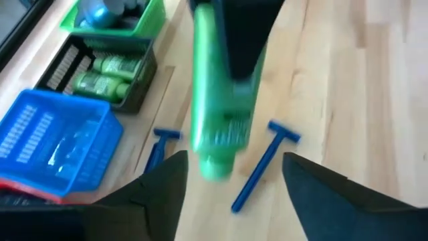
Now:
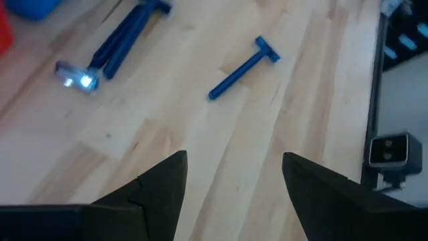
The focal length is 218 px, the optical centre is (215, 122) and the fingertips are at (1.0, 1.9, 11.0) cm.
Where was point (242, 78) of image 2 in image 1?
[264, 173]
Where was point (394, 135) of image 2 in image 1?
out of view
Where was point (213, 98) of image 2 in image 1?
[236, 211]
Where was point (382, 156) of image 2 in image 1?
out of view
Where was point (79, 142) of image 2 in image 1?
out of view
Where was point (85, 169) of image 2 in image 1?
out of view
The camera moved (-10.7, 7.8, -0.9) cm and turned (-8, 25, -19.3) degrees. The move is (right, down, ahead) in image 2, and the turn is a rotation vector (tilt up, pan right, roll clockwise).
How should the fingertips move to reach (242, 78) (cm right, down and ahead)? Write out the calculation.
In image 1: (264, 173)
Lens distortion: small
Corrected for the turn = (264, 173) rotated by (8, -25, 19.3) degrees = (154, 139)
Disparity in x = 154 - 242 = -88 px
Pixels from centre = 154 - 215 = -61 px
Depth = (focal length * move right - pixels from centre * move ahead) / disparity = (218 * (-10.7) - (-61) * (-0.9)) / (-88) = (-2332.6 - 54.9) / (-88) = -2387.5 / (-88) = 27.1 cm
Right of the camera = (x - centre x) * depth / focal length = (242 - 215) * 27.1 / 218 = 3.4 cm
Down from the camera = (y - centre y) * depth / focal length = (78 - 122) * 27.1 / 218 = -5.5 cm
Offset = (right, down, depth) - fingertips = (3.4, -5.5, 27.1) - (1.0, 1.9, 11.0) = (2.4, -7.4, 16.1) cm
Between the fingers? no
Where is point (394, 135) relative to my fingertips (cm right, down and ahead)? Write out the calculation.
In image 1: out of view, so can't triangulate
Depth ≈ 27.1 cm
Right of the camera ≈ 22.6 cm
Down from the camera ≈ 1.6 cm
Offset = (right, down, depth) - fingertips = (22.6, 1.6, 27.1) - (1.0, 1.9, 11.0) = (21.6, -0.3, 16.1) cm
Between the fingers? no
